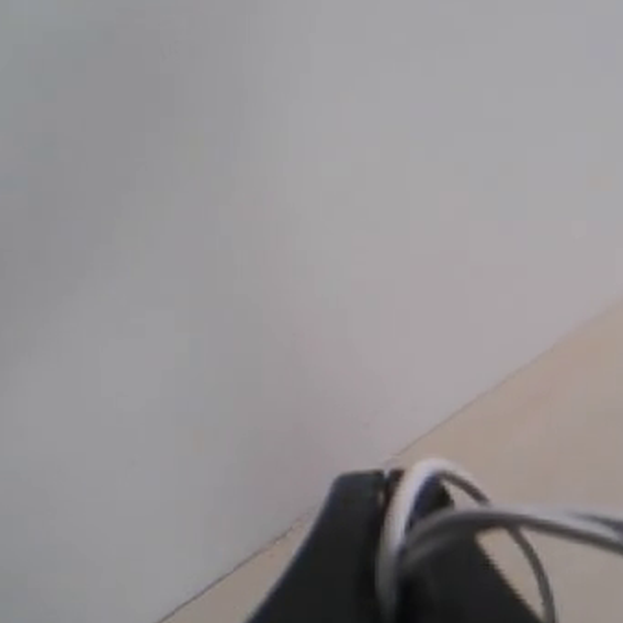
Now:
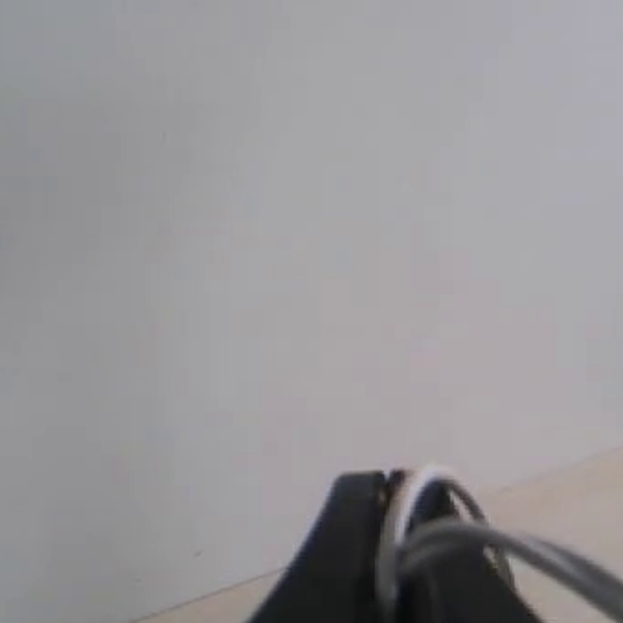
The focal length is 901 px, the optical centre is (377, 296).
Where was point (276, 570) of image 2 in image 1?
[454, 414]
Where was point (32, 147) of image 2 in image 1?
[56, 94]
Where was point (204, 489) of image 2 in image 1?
[355, 361]
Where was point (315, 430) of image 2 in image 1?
[441, 274]
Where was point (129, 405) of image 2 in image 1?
[251, 306]
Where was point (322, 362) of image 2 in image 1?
[422, 206]
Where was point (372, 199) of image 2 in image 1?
[410, 23]
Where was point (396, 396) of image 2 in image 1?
[511, 214]
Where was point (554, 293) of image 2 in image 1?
out of view
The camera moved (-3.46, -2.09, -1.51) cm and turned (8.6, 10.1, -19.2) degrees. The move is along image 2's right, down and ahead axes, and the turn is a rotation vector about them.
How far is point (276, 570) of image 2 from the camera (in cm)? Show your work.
Same point in image 1: (454, 414)
Lens distortion: small
Corrected for the turn = (454, 414) rotated by (-8.6, -10.1, 19.2) degrees = (229, 547)
Shift in x = 229 - 276 = -47 px
Pixels from centre = 229 - 377 = -148 px
Depth = (focal length * move right - pixels from centre * move ahead) / shift = (901 * (-3.46) - (-148) * (-1.51)) / (-47) = (-3117.46 - 223.48) / (-47) = -3340.94 / (-47) = 71.1 cm
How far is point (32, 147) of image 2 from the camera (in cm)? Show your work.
Same point in image 1: (56, 94)
Lens distortion: small
Corrected for the turn = (56, 94) rotated by (-8.6, -10.1, 19.2) degrees = (-52, 96)
Shift in x = -52 - 32 = -84 px
Pixels from centre = -52 - 377 = -429 px
Depth = (focal length * move right - pixels from centre * move ahead) / shift = (901 * (-3.46) - (-429) * (-1.51)) / (-84) = (-3117.46 - 647.79) / (-84) = -3765.25 / (-84) = 44.8 cm
